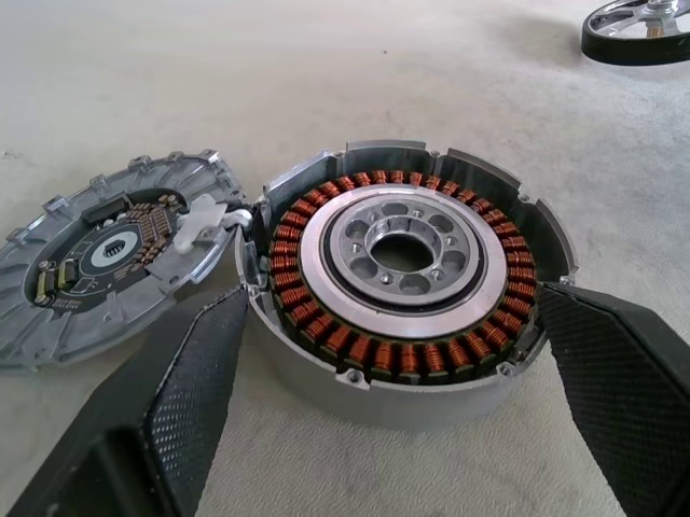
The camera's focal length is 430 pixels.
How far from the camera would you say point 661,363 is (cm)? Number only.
6.1
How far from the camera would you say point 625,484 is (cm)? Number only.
6.8
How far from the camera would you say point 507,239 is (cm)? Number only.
13.2
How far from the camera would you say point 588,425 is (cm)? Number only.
7.9
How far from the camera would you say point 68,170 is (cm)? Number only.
18.7
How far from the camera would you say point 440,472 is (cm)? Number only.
10.5
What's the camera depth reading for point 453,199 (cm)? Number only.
14.2
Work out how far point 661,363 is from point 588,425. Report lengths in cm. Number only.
2.4
